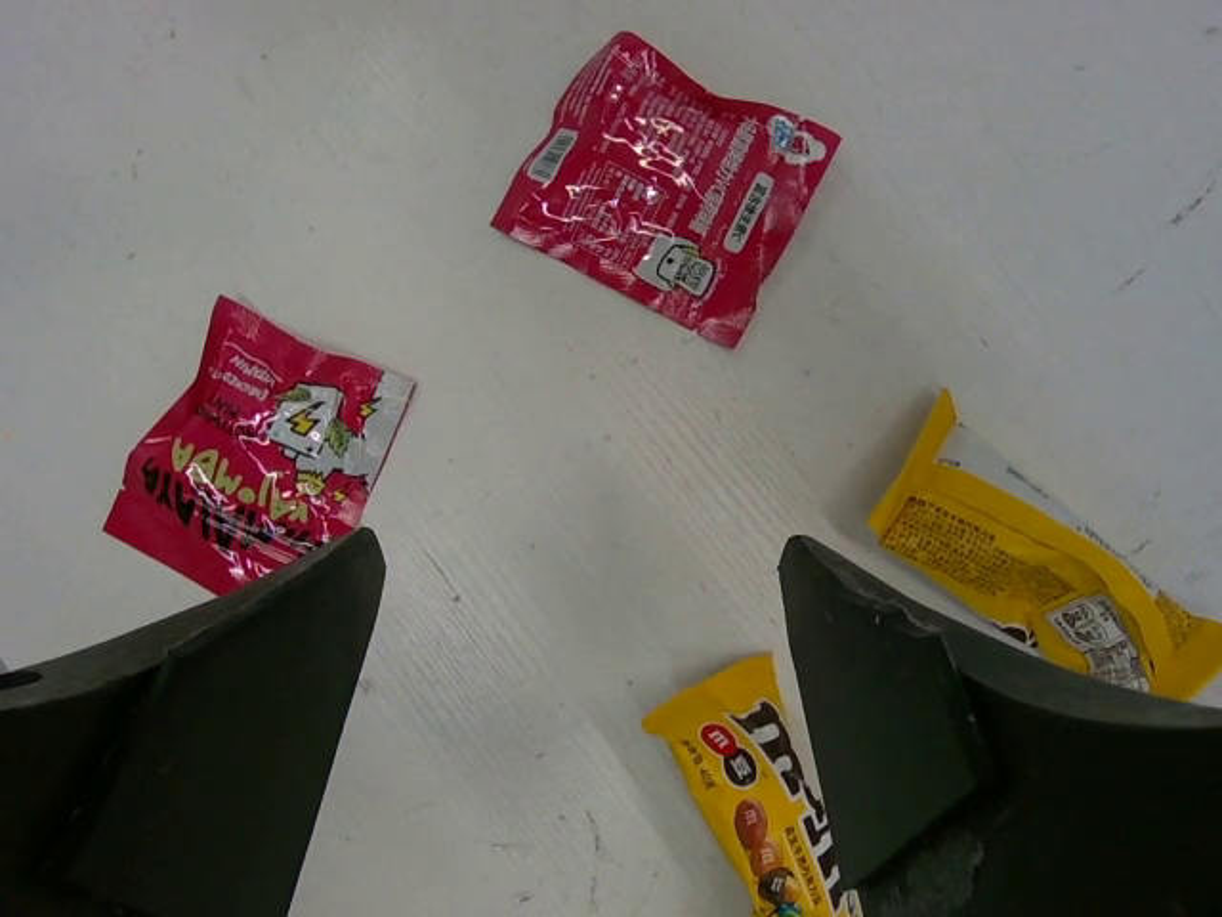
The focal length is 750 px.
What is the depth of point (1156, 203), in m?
0.283
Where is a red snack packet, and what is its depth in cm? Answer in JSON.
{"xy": [260, 467], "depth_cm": 27.7}
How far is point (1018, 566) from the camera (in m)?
0.251
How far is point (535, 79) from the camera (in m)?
0.289
